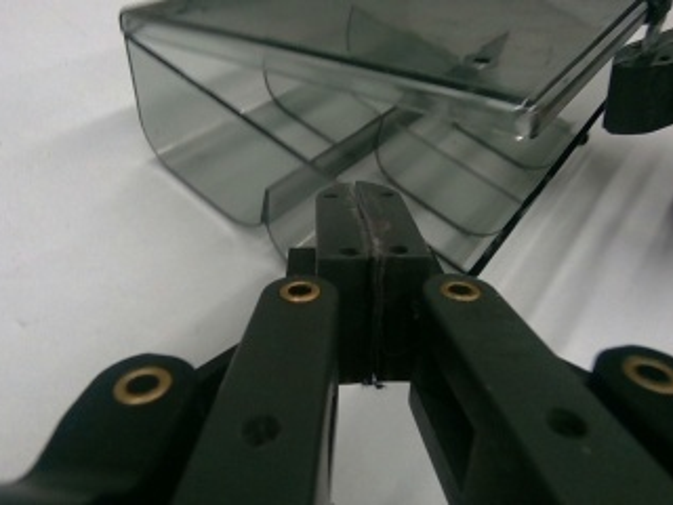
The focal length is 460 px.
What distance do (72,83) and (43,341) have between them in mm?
116

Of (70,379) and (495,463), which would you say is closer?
(495,463)

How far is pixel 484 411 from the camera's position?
0.185 feet

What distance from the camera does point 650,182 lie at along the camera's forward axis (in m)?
0.23

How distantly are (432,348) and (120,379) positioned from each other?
0.05 m

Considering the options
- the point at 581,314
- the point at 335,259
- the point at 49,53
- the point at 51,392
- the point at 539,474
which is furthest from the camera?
the point at 49,53

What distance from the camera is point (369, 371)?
8.8 cm

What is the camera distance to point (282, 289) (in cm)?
7.8

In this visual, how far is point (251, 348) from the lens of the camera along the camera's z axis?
6.4cm

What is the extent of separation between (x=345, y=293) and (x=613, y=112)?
115 millimetres

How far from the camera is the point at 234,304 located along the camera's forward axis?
13.7cm

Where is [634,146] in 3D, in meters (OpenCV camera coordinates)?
(0.161, -0.058, 0.248)

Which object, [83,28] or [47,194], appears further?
[83,28]

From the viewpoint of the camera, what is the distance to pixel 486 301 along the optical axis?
0.07 m

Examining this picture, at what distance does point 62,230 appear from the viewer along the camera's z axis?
139mm

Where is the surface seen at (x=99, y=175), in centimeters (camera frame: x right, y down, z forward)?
(-8.2, -2.7, 15.5)

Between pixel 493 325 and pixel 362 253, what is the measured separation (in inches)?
1.05

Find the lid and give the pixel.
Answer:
(430, 49)
